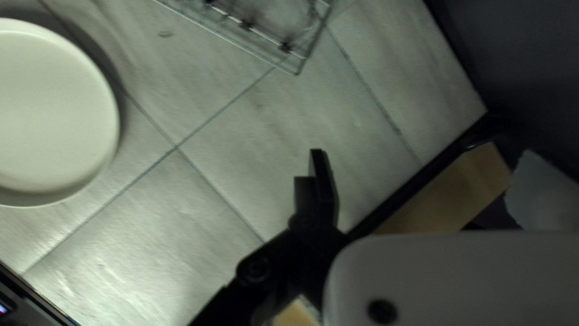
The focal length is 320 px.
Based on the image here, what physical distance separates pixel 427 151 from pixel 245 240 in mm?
370

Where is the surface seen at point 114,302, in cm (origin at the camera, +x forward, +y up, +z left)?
(53.5, -23.4, 28.4)

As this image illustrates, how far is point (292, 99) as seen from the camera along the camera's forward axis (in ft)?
1.751

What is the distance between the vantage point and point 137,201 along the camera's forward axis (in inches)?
20.25

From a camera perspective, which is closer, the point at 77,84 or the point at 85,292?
the point at 77,84

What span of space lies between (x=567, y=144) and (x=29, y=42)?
2.722 ft

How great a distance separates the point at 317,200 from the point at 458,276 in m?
0.051

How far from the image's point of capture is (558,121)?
1.711 feet

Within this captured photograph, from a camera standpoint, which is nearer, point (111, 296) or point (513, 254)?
point (513, 254)

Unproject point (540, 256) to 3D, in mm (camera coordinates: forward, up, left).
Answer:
(76, -22, -60)

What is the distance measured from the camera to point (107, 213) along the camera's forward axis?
20.03 inches

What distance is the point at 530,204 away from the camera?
138mm

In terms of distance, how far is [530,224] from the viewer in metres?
0.136

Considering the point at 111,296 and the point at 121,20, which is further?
the point at 111,296

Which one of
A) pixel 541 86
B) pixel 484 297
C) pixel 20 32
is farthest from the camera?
pixel 541 86

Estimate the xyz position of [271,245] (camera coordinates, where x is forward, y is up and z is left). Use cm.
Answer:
(10.7, -2.8, 0.5)

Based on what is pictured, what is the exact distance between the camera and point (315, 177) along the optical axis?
12.6 cm

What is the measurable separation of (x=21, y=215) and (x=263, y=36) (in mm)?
454

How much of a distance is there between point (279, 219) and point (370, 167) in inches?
7.41

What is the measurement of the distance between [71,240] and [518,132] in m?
0.785

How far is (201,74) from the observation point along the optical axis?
49.9 centimetres

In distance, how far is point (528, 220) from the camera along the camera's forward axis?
0.138m

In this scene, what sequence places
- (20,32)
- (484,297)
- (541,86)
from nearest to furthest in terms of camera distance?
(484,297)
(20,32)
(541,86)
